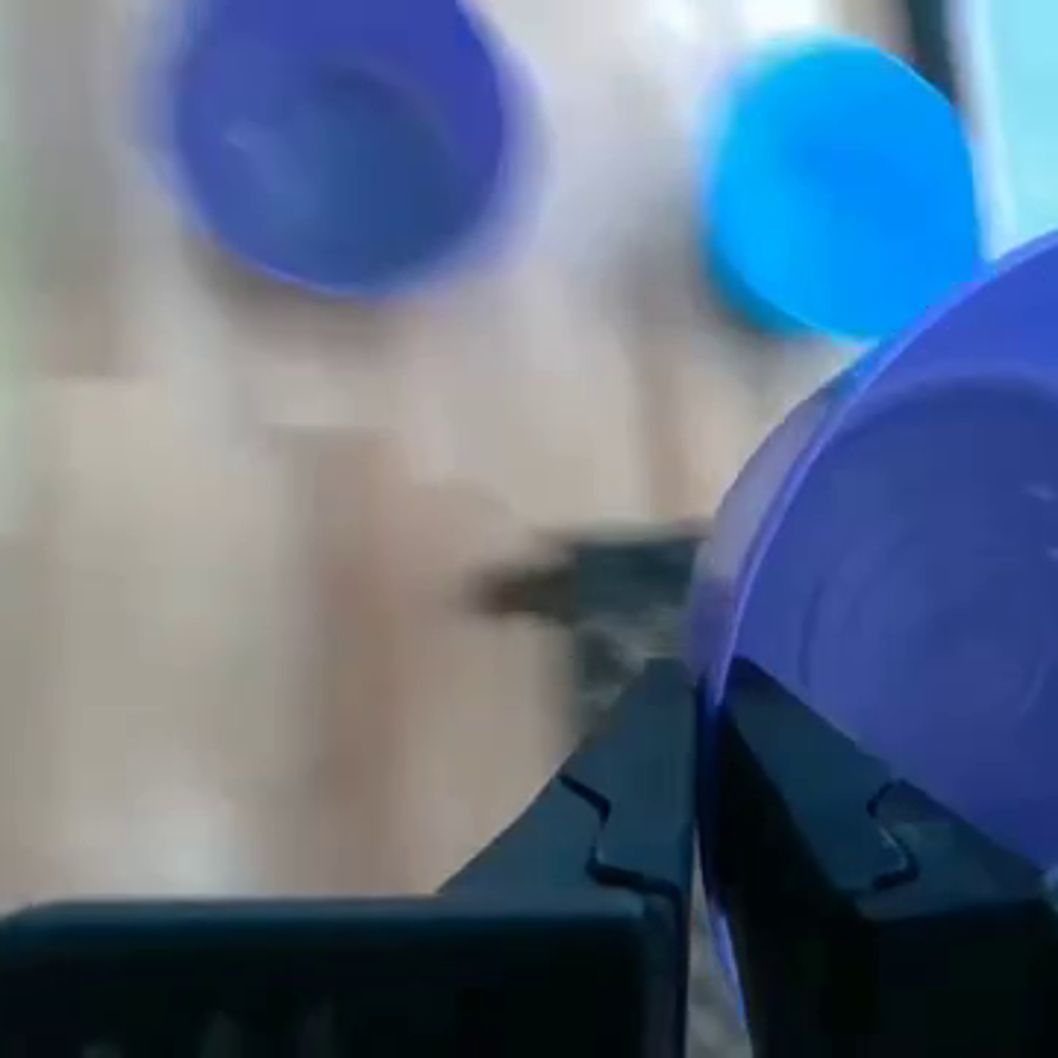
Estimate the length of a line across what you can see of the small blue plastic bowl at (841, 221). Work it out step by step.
Physical size ≈ 10.5 cm
Edge pixels: (706, 186), (971, 186)
Size in pixels = 971 - 706 = 265 px
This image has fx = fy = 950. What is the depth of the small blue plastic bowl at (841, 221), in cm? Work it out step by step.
Depth = focal length × physical size / size in pixels = 950 × 10.5 / 265 = 37.6 cm
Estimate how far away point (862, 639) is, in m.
0.141
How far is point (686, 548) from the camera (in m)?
0.227
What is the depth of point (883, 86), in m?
0.368
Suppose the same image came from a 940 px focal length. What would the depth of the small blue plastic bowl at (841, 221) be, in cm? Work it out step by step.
Depth = focal length × physical size / size in pixels = 940 × 10.5 / 265 = 37.2 cm
